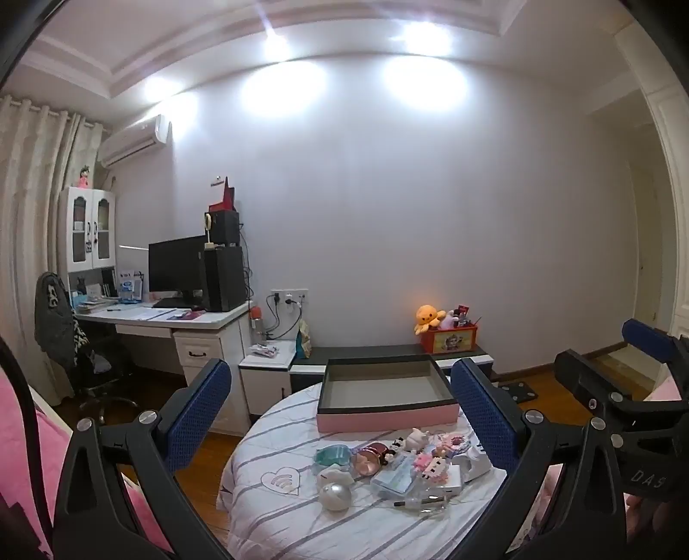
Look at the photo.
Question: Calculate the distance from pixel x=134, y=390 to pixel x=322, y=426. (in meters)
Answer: 2.09

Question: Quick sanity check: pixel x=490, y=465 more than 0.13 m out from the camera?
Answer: Yes

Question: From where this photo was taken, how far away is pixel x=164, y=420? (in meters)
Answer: 0.07

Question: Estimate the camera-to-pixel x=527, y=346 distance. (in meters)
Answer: 1.61

